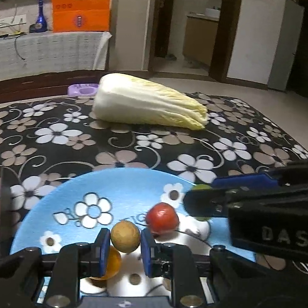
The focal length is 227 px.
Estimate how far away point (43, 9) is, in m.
1.35
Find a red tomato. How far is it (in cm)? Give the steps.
Position in the image: (162, 218)
Edge pixels: (147, 226), (176, 212)
Apparent span = sqrt((176 - 147)^2 + (226 - 212)^2) = 32 px
Real span ≈ 3.0 cm
Distance = focal length * real span / apparent span = 227 * 3.0 / 32 = 21.3 cm
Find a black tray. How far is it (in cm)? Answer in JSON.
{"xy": [4, 209], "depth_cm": 19.4}
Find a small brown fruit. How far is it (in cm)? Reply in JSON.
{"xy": [125, 236], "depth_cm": 14.3}
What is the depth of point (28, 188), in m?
0.26
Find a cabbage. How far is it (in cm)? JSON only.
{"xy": [147, 105], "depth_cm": 35.3}
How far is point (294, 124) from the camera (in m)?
1.80
